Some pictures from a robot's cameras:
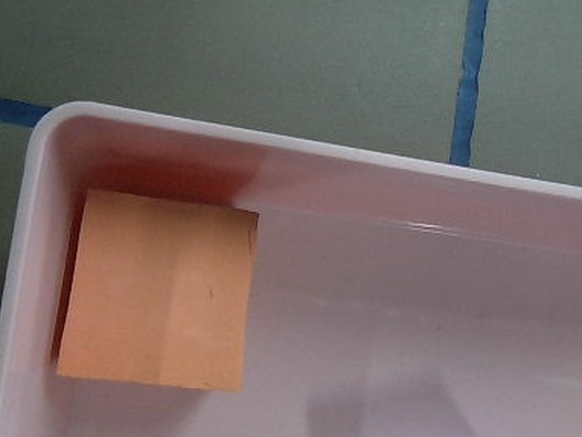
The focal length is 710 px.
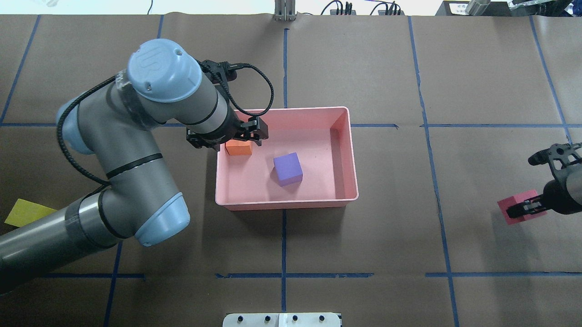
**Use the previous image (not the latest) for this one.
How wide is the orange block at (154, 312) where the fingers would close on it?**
Roughly 5.9 cm.

